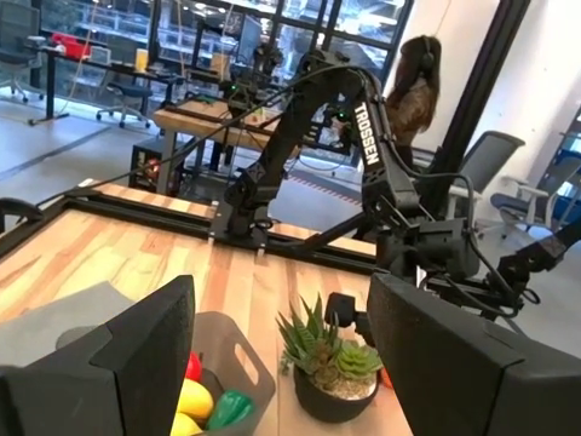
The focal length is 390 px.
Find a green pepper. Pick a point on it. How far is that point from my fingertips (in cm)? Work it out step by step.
Where the fingertips would meet: pixel (278, 290), depth ≈ 11.0 cm
Green pepper: pixel (234, 407), depth ≈ 39.3 cm
Ahead = object depth - fingertip depth = 39.3 - 11.0 = 28.3 cm
Right of the fingertips ≈ -1.8 cm
Down from the fingertips ≈ 16.7 cm
Distance = √(ahead² + right² + down²) = √(28.3² + (-1.8)² + 16.7²) = 32.9 cm
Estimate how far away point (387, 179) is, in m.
0.55
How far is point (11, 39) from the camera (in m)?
4.28
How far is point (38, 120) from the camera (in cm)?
437.0
